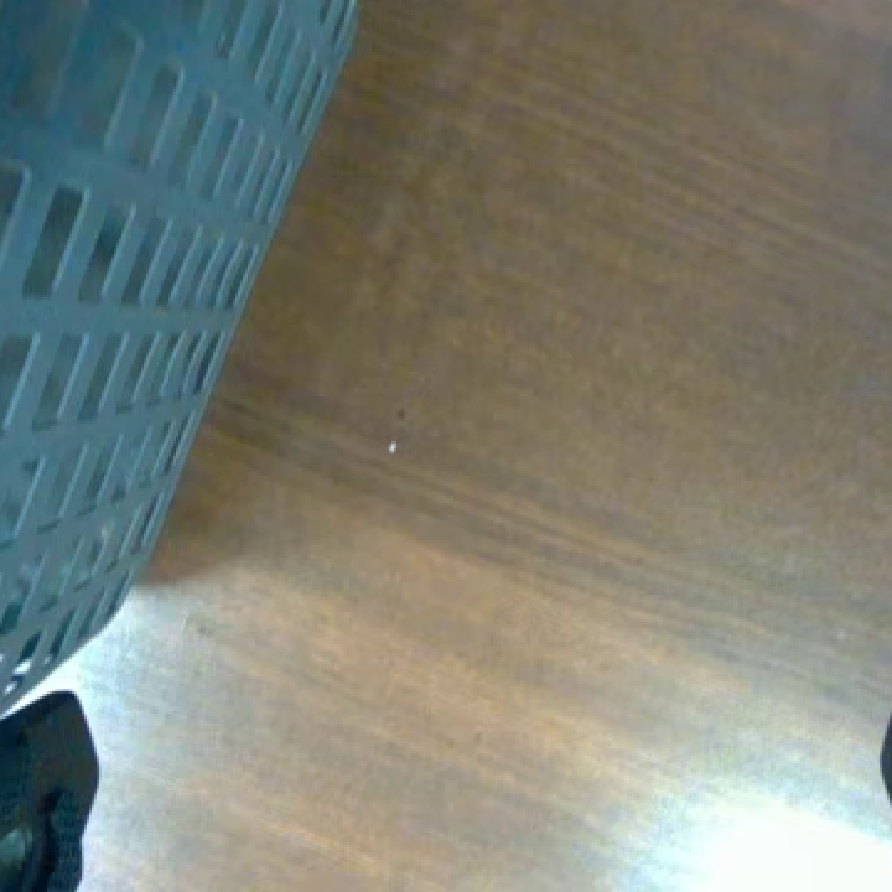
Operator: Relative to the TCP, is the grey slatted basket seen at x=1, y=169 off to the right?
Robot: no
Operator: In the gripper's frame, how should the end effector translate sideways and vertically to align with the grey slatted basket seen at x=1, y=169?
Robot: left by 9 centimetres, up by 5 centimetres
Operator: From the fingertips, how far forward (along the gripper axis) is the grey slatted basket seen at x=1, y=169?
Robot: about 9 centimetres
